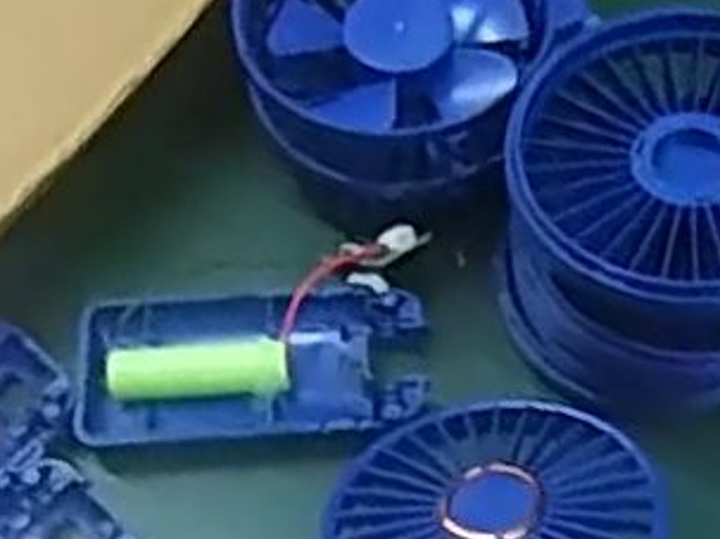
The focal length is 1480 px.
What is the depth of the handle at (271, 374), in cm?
41.0
